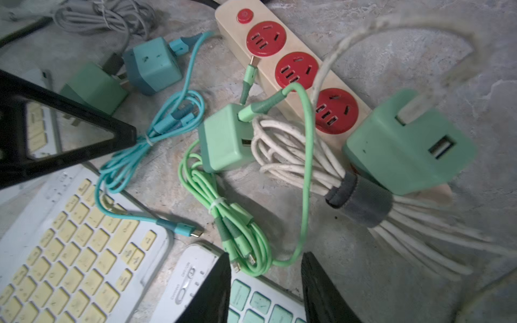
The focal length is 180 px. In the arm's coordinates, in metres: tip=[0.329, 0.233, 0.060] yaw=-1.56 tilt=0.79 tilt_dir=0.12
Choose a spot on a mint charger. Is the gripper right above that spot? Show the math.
Mint charger: at (405, 151)
Where the gripper would land: (269, 252)
Offset right in the image ≈ 0.065 m
Offset up in the image ≈ 0.046 m
Image right, in the arm's axes = (cos(yaw), sin(yaw)) = (cos(-1.56), sin(-1.56)) = (0.011, -1.000)
Image up, in the arm's axes = (-sin(yaw), cos(yaw)) = (1.000, 0.011)
Move = offset right × image right + offset up × image up = 0.065 × (0.011, -1.000) + 0.046 × (1.000, 0.011) = (0.047, -0.064) m
Target = tip + move = (0.329, 0.233) + (0.047, -0.064) = (0.376, 0.169) m
Length of the move = √(0.047² + (-0.064)²) = 0.079 m
Lined up (within 0.02 m)? 0.079 ≥ 0.02, so no
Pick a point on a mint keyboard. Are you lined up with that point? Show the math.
Mint keyboard: at (259, 304)
Where the gripper would land: (269, 252)
Offset right in the image ≈ -0.008 m
Offset up in the image ≈ -0.035 m
Image right, in the arm's axes = (cos(yaw), sin(yaw)) = (cos(-1.56), sin(-1.56)) = (0.011, -1.000)
Image up, in the arm's axes = (-sin(yaw), cos(yaw)) = (1.000, 0.011)
Move = offset right × image right + offset up × image up = -0.008 × (0.011, -1.000) + (-0.035) × (1.000, 0.011) = (-0.035, 0.008) m
Target = tip + move = (0.329, 0.233) + (-0.035, 0.008) = (0.294, 0.241) m
Length of the move = √((-0.035)² + 0.008²) = 0.036 m
Lined up (within 0.02 m)? 0.036 ≥ 0.02, so no
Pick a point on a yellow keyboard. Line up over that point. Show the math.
Yellow keyboard: at (70, 251)
Where the gripper would land: (269, 252)
Offset right in the image ≈ -0.178 m
Offset up in the image ≈ -0.005 m
Image right, in the arm's axes = (cos(yaw), sin(yaw)) = (cos(-1.56), sin(-1.56)) = (0.011, -1.000)
Image up, in the arm's axes = (-sin(yaw), cos(yaw)) = (1.000, 0.011)
Move = offset right × image right + offset up × image up = -0.178 × (0.011, -1.000) + (-0.005) × (1.000, 0.011) = (-0.007, 0.178) m
Target = tip + move = (0.329, 0.233) + (-0.007, 0.178) = (0.322, 0.411) m
Length of the move = √((-0.007)² + 0.178²) = 0.178 m
Lined up to begin with (within 0.02 m)? 0.178 ≥ 0.02, so no
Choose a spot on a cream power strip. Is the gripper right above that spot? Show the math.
Cream power strip: at (229, 27)
Where the gripper would land: (269, 252)
Offset right in the image ≈ -0.038 m
Offset up in the image ≈ 0.187 m
Image right, in the arm's axes = (cos(yaw), sin(yaw)) = (cos(-1.56), sin(-1.56)) = (0.011, -1.000)
Image up, in the arm's axes = (-sin(yaw), cos(yaw)) = (1.000, 0.011)
Move = offset right × image right + offset up × image up = -0.038 × (0.011, -1.000) + 0.187 × (1.000, 0.011) = (0.187, 0.040) m
Target = tip + move = (0.329, 0.233) + (0.187, 0.040) = (0.516, 0.273) m
Length of the move = √(0.187² + 0.040²) = 0.191 m
Lined up (within 0.02 m)? 0.191 ≥ 0.02, so no
